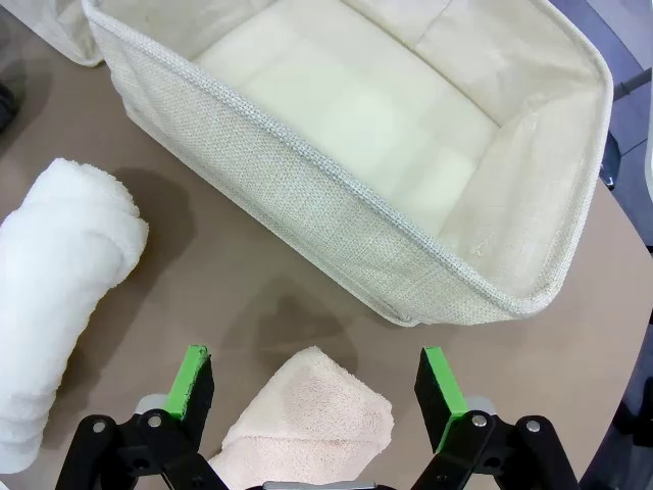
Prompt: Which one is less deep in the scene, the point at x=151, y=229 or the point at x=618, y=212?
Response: The point at x=151, y=229.

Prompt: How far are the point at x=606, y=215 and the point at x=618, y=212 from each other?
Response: About 2.9 cm.

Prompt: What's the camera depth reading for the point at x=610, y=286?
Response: About 30.9 cm.

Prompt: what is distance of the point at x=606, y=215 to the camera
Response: About 31.6 cm.

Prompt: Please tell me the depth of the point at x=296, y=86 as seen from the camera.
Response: About 26.2 cm.

